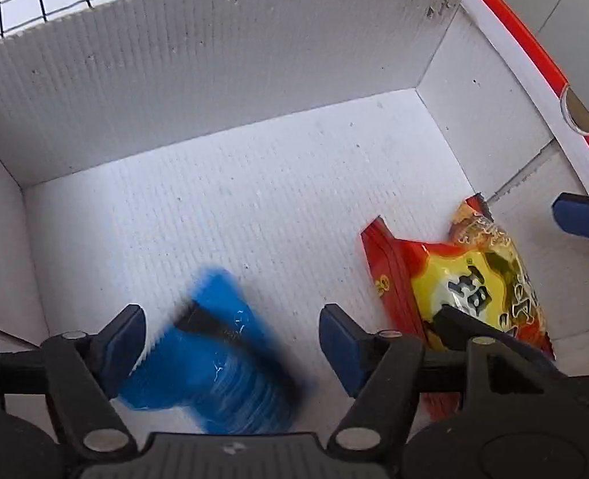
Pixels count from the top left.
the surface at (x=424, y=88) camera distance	11.0 inches.
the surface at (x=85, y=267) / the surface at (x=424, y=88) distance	9.7 inches.
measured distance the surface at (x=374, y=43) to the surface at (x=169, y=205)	5.9 inches.
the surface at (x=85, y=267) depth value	8.0 inches.
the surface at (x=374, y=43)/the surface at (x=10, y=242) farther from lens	The surface at (x=374, y=43).
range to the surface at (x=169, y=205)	8.9 inches.
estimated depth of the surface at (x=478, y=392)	3.0 inches.
